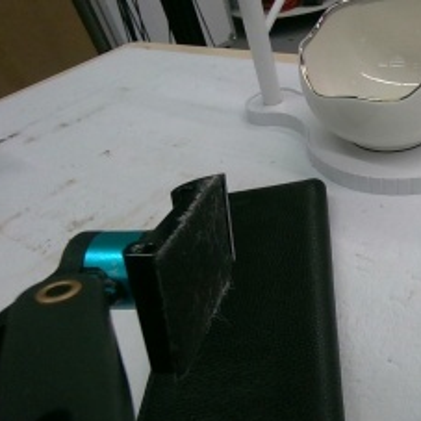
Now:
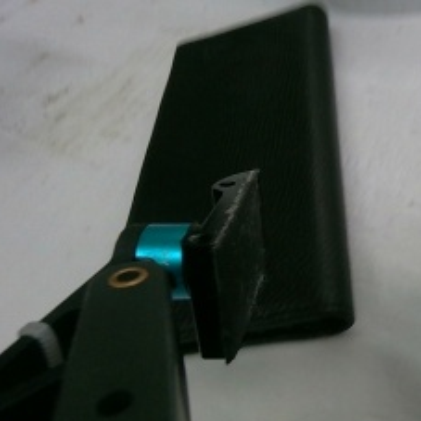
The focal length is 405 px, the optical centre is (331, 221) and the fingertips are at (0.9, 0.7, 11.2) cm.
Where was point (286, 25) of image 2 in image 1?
[293, 190]
